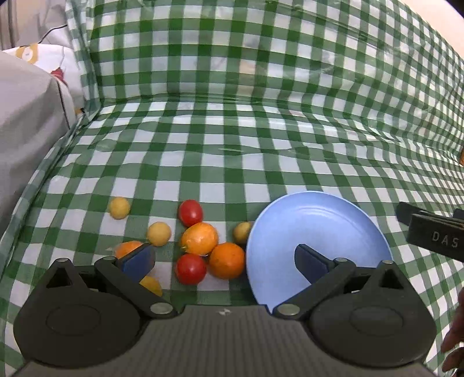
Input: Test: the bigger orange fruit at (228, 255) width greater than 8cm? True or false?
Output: false
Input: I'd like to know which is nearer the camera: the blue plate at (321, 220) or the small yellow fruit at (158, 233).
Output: the small yellow fruit
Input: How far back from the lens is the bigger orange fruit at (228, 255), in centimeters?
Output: roughly 20.7cm
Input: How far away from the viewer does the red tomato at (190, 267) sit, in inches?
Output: roughly 7.8in
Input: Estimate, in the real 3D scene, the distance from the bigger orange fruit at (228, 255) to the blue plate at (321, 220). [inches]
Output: roughly 5.7in
